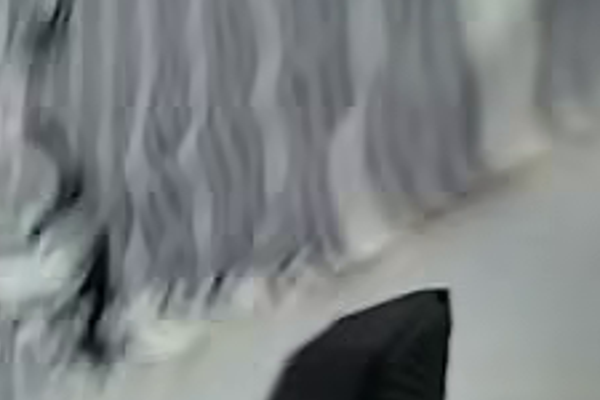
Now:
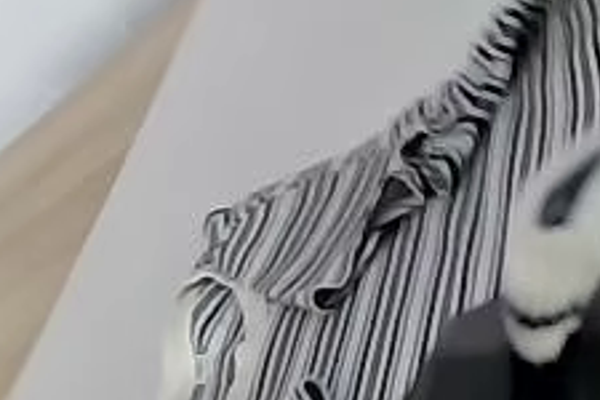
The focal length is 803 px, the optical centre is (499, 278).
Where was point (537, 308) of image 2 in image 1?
moved
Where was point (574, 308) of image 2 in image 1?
moved
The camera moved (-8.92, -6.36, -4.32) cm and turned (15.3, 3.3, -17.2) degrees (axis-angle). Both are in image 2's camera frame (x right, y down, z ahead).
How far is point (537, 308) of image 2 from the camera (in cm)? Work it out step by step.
In image 1: it moved, so can't triangulate
Depth ≈ 7.8 cm
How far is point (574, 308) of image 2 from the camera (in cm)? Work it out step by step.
In image 1: it moved, so can't triangulate
Depth ≈ 7.8 cm
